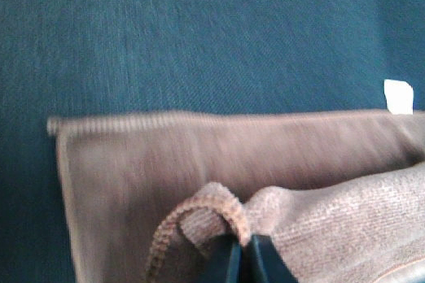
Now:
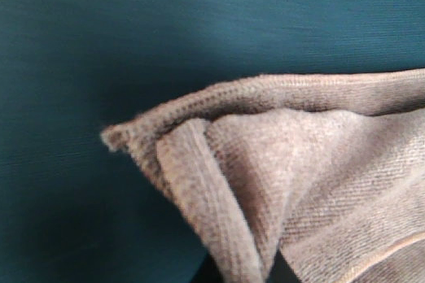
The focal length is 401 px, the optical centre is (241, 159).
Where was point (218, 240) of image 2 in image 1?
moved
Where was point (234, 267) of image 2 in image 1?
moved
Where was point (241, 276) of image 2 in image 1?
moved
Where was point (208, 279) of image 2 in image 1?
on the gripper
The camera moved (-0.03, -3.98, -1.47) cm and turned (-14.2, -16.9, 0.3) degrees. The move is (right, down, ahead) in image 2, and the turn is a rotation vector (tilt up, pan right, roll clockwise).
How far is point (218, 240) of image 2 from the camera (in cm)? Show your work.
Same point in image 1: it moved, so can't triangulate
Depth by eye ≈ 9.5 cm
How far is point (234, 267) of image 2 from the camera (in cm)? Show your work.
Same point in image 1: it moved, so can't triangulate
Depth by eye ≈ 9.3 cm
